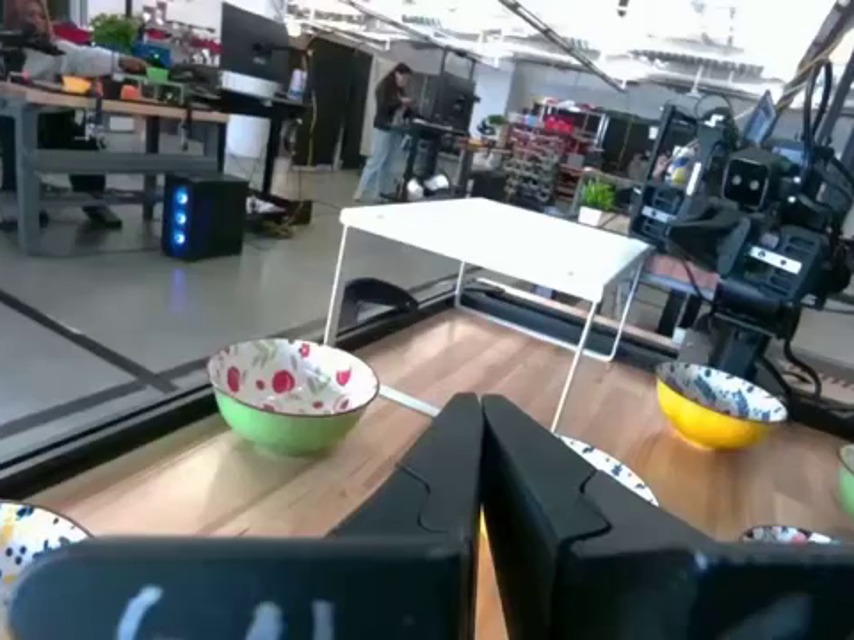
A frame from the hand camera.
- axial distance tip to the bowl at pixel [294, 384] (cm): 32
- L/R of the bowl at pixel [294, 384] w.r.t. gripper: left
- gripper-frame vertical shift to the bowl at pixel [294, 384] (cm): down 15
